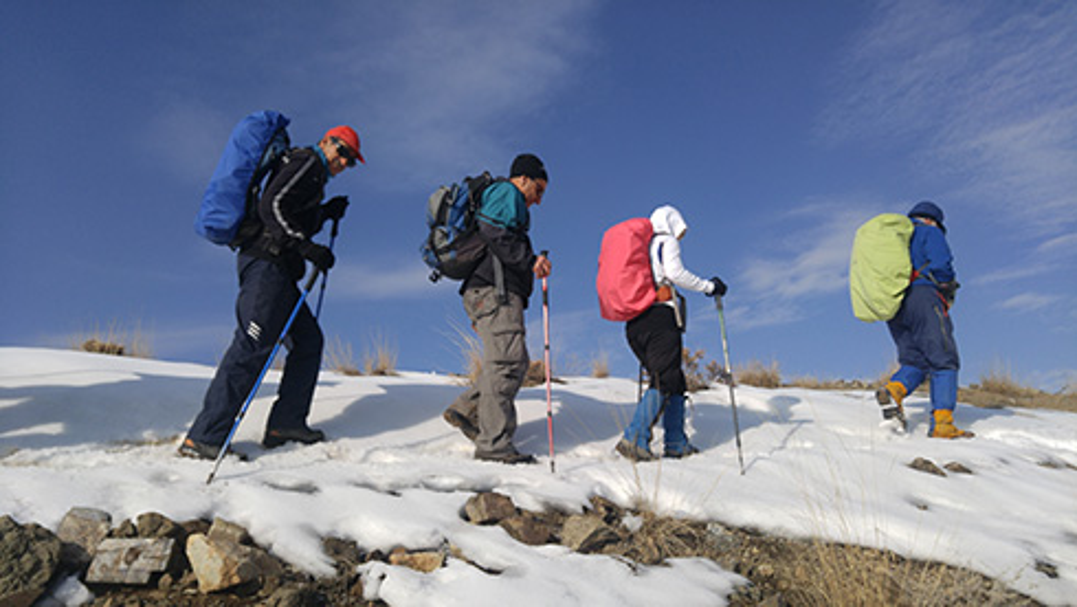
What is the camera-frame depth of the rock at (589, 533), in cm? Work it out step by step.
Edges: (558, 536), (620, 537)
Real size across the view ~ 32.0 cm
Size in pixels = sqrt((620 - 558)**2 + (537 - 536)**2) = 62 px
Focal length ~ 660 px
Depth = focal length * real size / size in pixels = 660 * 32.0 / 62 = 340.6 cm
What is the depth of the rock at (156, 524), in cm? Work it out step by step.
Edges: (135, 525), (183, 527)
Real size across the view ~ 21.7 cm
Size in pixels = sqrt((183 - 135)**2 + (527 - 525)**2) = 48 px
Depth = focal length * real size / size in pixels = 660 * 21.7 / 48 = 298.4 cm
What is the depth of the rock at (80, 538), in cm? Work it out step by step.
Edges: (81, 506), (81, 570)
Real size across the view ~ 27.7 cm
Size in pixels = 570 - 506 = 64 px
Depth = focal length * real size / size in pixels = 660 * 27.7 / 64 = 285.7 cm
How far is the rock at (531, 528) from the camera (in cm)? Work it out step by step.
Edges: (507, 516), (549, 543)
Real size across the view ~ 26.2 cm
Size in pixels = sqrt((549 - 507)**2 + (543 - 516)**2) = 50 px
Depth = focal length * real size / size in pixels = 660 * 26.2 / 50 = 345.8 cm
